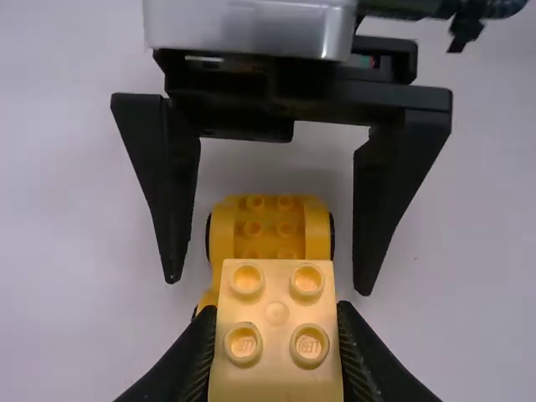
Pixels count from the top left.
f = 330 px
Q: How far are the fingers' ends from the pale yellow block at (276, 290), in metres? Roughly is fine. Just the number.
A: 0.01
